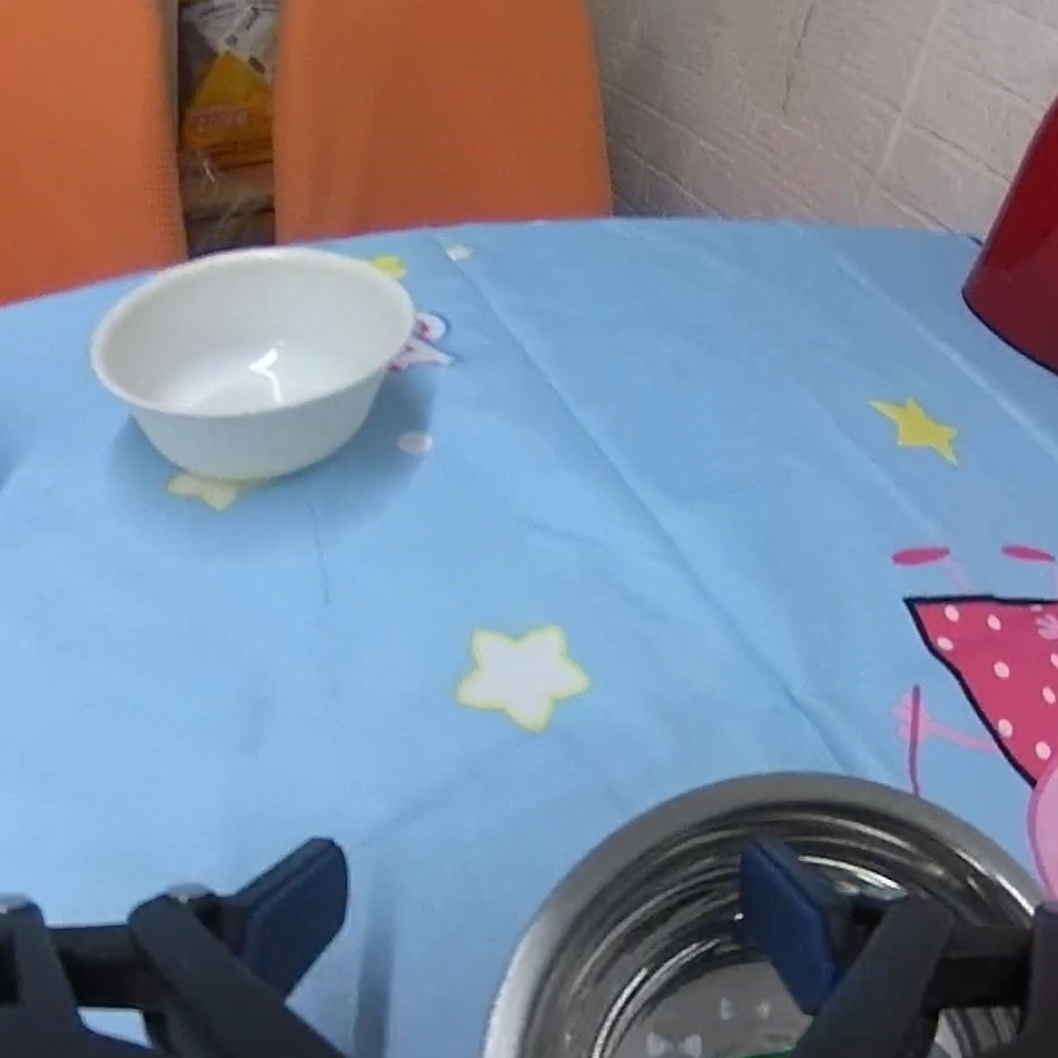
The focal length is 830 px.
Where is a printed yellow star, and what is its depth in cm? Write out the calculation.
Location: (525, 676)
Endpoints: (472, 659), (585, 690)
Span in pixels = √((585 − 472)² + (690 − 659)²) = 117 px
Real span ≈ 3.5 cm
Depth = focal length × real span ÷ span in pixels = 830 × 3.5 ÷ 117 = 24.8 cm
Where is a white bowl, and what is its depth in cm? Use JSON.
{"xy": [247, 365], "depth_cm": 30.2}
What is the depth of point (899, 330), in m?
0.446
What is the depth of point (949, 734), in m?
0.259
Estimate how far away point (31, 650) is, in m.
0.214
